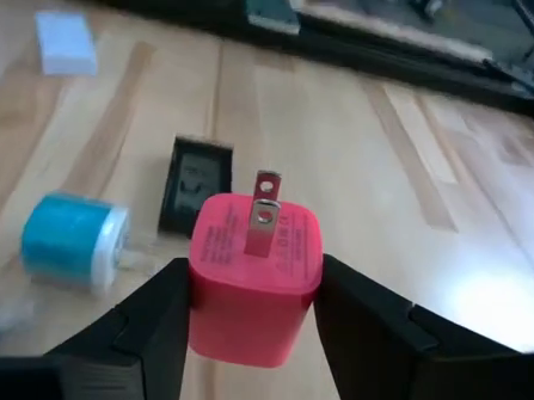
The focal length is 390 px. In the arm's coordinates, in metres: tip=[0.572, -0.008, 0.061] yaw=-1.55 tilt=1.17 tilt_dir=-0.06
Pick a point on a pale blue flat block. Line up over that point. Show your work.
Pale blue flat block: at (66, 44)
Where the gripper would land: (261, 278)
Offset right in the image ~ -0.113 m
Offset up in the image ~ 0.199 m
Image right, in the arm's axes = (cos(yaw), sin(yaw)) = (cos(-1.55), sin(-1.55)) = (0.021, -1.000)
Image up, in the arm's axes = (-sin(yaw), cos(yaw)) = (1.000, 0.021)
Move = offset right * image right + offset up * image up = -0.113 * (0.021, -1.000) + 0.199 * (1.000, 0.021) = (0.197, 0.117) m
Goal = tip + move = (0.572, -0.008) + (0.197, 0.117) = (0.769, 0.109) m
Distance to move = sqrt(0.197**2 + 0.117**2) = 0.229 m
Lined up before moving (within 0.02 m)? 0.229 >= 0.02, so no
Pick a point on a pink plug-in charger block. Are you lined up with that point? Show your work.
Pink plug-in charger block: at (253, 277)
Where the gripper would land: (261, 278)
Offset right in the image ~ -0.006 m
Offset up in the image ~ -0.010 m
Image right, in the arm's axes = (cos(yaw), sin(yaw)) = (cos(-1.55), sin(-1.55)) = (0.021, -1.000)
Image up, in the arm's axes = (-sin(yaw), cos(yaw)) = (1.000, 0.021)
Move = offset right * image right + offset up * image up = -0.006 * (0.021, -1.000) + (-0.010) * (1.000, 0.021) = (-0.010, 0.006) m
Goal = tip + move = (0.572, -0.008) + (-0.010, 0.006) = (0.562, -0.002) m
Distance to move = sqrt((-0.010)**2 + 0.006**2) = 0.012 m
Lined up (within 0.02 m)? 0.012 < 0.02, so yes
